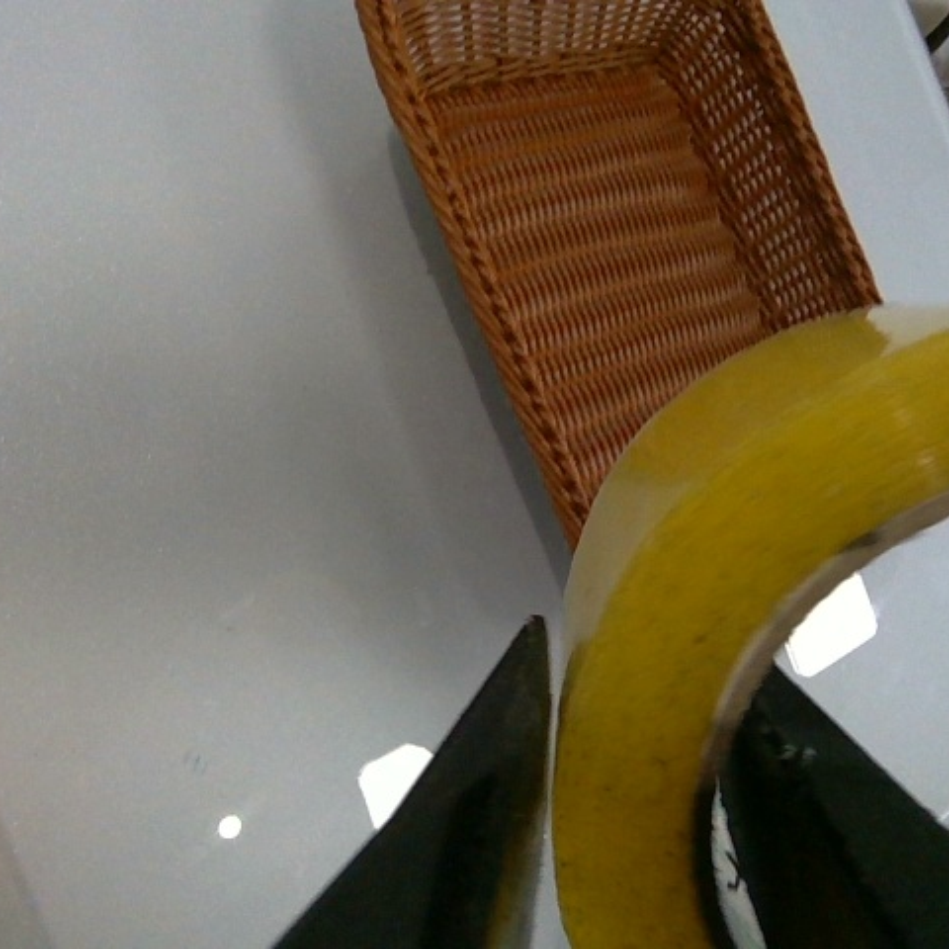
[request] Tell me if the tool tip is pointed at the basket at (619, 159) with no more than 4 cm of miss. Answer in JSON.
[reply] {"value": true}
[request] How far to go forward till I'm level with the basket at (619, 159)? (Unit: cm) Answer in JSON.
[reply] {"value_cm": 37.9}
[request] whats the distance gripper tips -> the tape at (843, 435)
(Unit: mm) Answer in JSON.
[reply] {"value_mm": 44}
